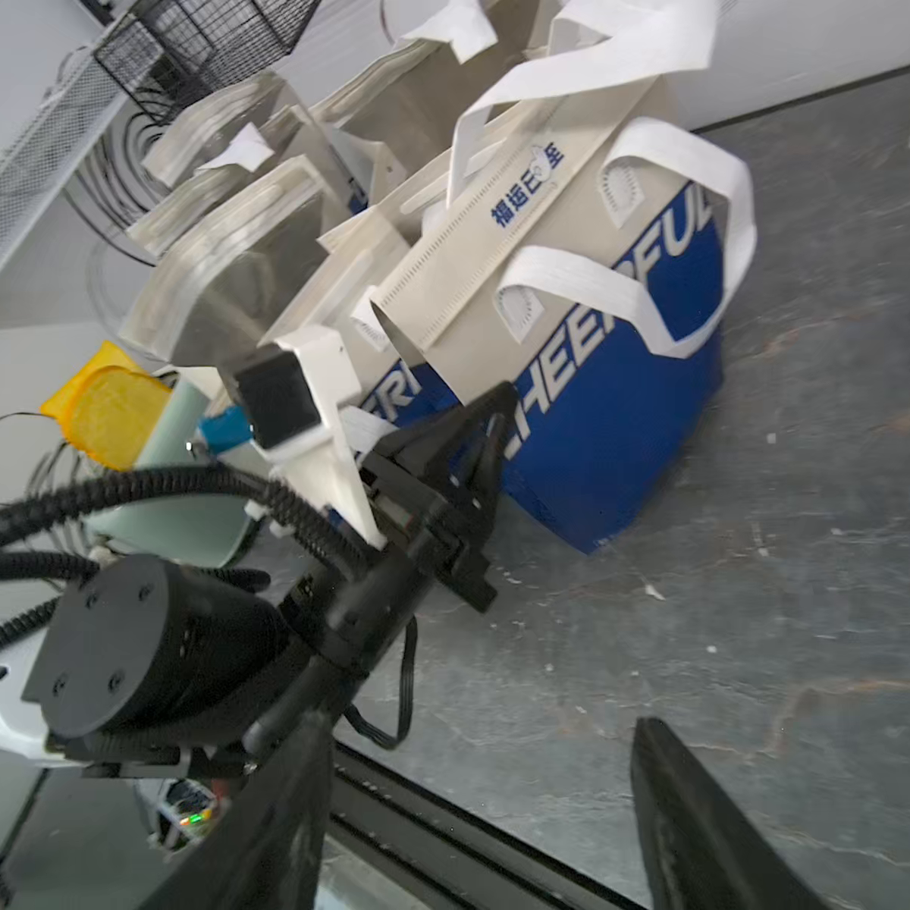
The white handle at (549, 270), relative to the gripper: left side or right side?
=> right
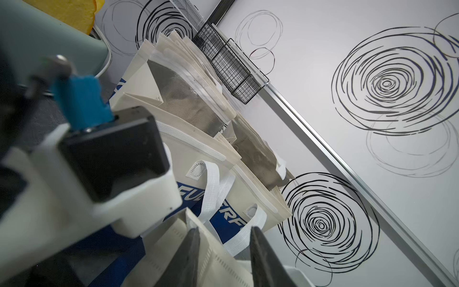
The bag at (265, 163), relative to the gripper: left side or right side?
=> right
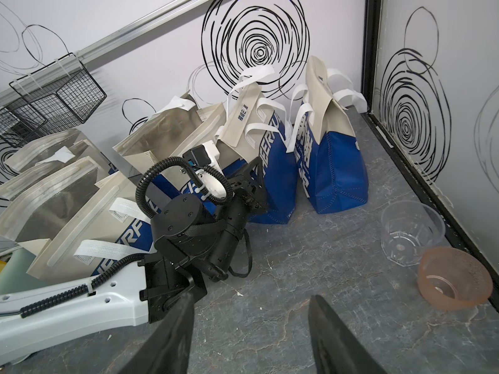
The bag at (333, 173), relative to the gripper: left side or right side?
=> right
